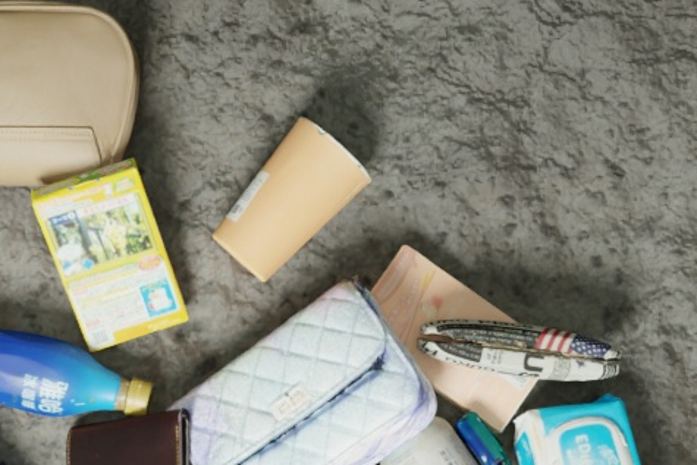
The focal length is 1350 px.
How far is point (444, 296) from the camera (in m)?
1.112
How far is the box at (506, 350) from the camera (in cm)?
108.0
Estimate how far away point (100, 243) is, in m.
1.068
